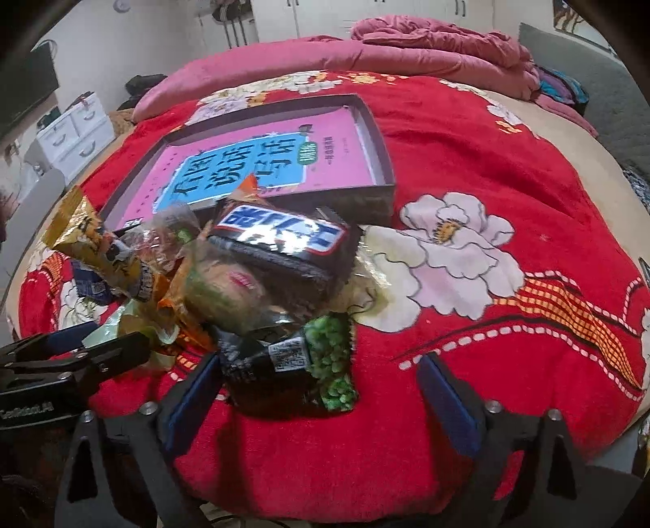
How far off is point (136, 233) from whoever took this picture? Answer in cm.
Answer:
Depth: 14 centimetres.
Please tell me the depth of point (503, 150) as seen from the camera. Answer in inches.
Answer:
About 8 inches.
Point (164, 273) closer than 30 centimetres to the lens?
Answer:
yes
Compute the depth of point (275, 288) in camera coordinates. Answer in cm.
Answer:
11 centimetres, roughly.
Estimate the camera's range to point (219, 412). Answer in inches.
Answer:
Maybe 4 inches.
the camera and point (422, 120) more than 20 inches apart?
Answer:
no
